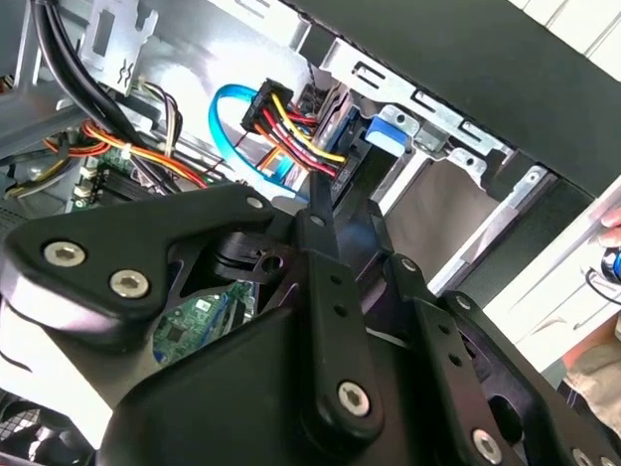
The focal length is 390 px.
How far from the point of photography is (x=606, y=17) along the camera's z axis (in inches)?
11.00

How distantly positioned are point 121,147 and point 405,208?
210mm

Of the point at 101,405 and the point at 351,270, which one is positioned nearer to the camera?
the point at 101,405

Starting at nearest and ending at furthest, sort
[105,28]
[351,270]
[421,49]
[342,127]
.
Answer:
[351,270] → [421,49] → [342,127] → [105,28]

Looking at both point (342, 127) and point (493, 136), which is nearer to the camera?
point (493, 136)

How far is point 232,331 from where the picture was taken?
0.255 ft

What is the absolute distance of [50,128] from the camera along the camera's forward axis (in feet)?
0.802

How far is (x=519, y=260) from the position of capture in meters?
0.171

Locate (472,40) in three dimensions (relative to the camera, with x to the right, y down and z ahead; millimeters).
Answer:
(54, -64, 130)

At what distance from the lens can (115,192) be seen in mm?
334

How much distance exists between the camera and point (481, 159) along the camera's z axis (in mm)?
164

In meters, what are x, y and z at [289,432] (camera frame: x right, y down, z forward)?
(-0.003, 0.032, 0.062)

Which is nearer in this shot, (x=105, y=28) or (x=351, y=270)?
(x=351, y=270)

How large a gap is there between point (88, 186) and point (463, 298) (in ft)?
0.995

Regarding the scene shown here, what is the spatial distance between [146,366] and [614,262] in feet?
1.346

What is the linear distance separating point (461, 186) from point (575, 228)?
0.188 m

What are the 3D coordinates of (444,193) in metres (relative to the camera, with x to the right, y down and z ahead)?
(0.089, -0.027, 0.261)

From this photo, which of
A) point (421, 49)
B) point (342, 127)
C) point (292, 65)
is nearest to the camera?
point (421, 49)

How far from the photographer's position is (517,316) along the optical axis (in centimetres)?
40.3

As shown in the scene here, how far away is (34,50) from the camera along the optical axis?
19.9 centimetres

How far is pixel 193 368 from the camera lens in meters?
0.065

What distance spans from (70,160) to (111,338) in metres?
0.309

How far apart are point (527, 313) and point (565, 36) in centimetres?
25.8
